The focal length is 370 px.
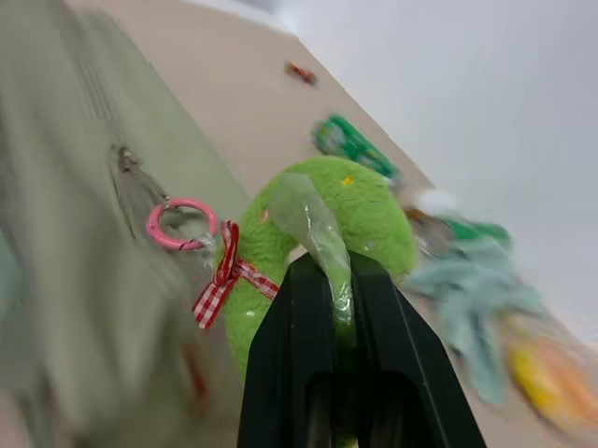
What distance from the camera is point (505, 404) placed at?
364 millimetres

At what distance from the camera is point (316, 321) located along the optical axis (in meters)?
0.065

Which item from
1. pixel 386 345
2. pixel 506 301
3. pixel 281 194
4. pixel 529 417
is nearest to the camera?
pixel 386 345

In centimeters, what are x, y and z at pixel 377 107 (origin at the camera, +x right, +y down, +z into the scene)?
(16.9, -23.2, 74.4)

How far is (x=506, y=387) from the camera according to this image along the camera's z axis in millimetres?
373

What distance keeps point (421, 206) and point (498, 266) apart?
0.125m

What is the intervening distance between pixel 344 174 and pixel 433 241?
0.405m

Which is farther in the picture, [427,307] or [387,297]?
[427,307]

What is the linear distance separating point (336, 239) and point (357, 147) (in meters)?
0.442

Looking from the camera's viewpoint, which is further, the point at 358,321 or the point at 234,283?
the point at 234,283

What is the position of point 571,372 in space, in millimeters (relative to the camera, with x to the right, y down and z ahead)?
(280, 152, 369)

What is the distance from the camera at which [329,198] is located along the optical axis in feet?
0.350

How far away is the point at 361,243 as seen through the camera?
4.00 inches

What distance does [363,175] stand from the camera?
0.110 m

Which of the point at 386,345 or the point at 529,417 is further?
the point at 529,417

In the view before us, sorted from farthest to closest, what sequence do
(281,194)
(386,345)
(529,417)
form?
(529,417), (281,194), (386,345)

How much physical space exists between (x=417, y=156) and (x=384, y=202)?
2.075 feet

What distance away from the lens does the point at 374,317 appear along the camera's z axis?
2.62 inches

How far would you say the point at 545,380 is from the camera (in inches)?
14.48

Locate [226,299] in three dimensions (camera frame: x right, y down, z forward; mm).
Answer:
(-22, 25, 119)

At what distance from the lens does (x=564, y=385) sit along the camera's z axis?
36.3 centimetres

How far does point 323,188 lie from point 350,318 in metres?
0.047

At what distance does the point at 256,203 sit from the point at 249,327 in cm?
3.9
